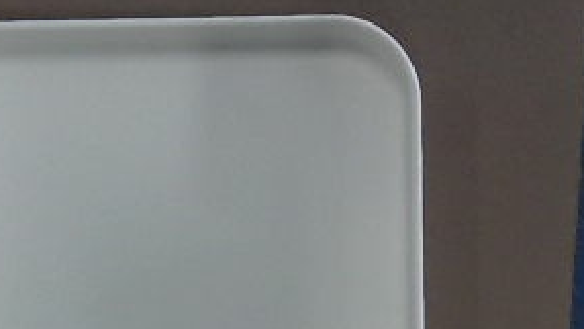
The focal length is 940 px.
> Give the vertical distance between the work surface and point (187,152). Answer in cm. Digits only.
0.0
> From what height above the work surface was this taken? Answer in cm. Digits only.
37.8
